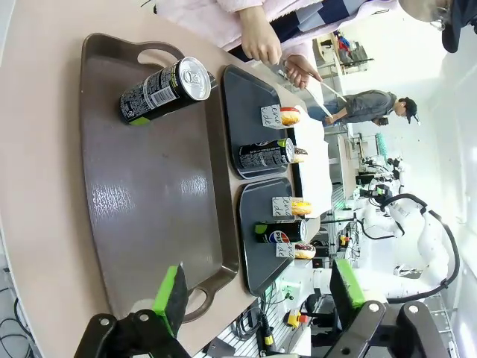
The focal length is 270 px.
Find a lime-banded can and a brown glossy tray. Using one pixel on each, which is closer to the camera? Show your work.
Lime-banded can: pixel (280, 231), depth ≈ 58.7 cm
Brown glossy tray: pixel (156, 177), depth ≈ 37.6 cm
Comparison: 37.6 < 58.7
Closer to the camera: brown glossy tray
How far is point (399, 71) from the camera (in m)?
3.587
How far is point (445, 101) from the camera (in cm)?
333.0
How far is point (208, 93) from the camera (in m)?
0.290
